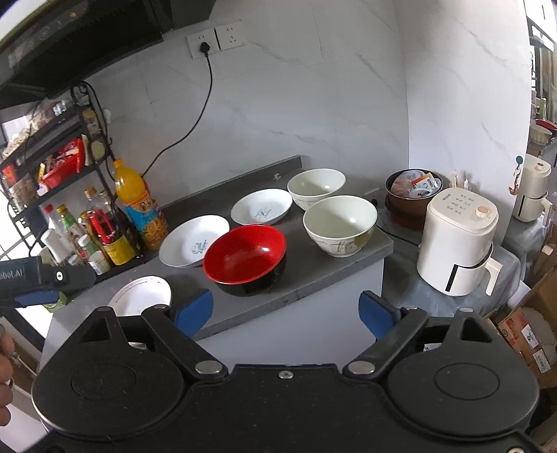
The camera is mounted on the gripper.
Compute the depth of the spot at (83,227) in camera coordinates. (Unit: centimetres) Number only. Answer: 60.1
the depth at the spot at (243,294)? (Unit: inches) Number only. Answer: 18.9
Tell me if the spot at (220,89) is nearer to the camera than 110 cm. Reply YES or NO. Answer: YES
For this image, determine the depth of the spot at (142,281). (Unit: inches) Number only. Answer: 22.3
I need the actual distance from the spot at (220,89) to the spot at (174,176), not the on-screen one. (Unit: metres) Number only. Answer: 0.323
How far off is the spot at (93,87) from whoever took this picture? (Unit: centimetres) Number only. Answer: 53.7
